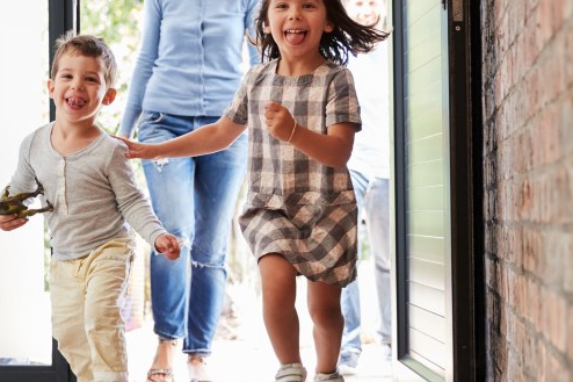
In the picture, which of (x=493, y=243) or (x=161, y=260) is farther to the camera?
(x=161, y=260)

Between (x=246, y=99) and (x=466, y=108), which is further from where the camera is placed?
(x=246, y=99)

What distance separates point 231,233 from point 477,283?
3496mm

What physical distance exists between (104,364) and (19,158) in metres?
0.67

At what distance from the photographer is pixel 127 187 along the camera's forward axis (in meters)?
2.93

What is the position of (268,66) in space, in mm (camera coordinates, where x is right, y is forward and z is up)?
(-50, 3059, 347)

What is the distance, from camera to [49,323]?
3319mm

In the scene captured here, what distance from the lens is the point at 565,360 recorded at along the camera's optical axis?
1.36 metres

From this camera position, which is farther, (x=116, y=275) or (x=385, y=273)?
(x=385, y=273)

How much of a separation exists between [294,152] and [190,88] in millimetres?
818

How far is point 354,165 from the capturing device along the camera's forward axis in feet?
14.1

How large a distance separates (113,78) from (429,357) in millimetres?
1153

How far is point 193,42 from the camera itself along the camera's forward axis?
12.1 feet

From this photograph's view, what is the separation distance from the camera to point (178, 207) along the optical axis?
359cm

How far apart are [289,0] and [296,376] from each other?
1010 millimetres

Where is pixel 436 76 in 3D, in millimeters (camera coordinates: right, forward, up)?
(372, 2708, 284)

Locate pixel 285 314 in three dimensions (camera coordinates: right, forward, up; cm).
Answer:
(0, 286, -32)

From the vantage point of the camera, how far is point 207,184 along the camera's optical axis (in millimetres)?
3641

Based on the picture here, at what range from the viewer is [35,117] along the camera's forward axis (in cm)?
335

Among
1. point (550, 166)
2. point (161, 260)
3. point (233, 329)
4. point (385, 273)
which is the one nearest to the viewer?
point (550, 166)

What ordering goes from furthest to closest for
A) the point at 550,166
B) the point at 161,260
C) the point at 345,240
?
the point at 161,260, the point at 345,240, the point at 550,166

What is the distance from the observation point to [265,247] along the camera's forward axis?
9.39 ft

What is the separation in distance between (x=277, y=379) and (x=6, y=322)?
3.18 ft
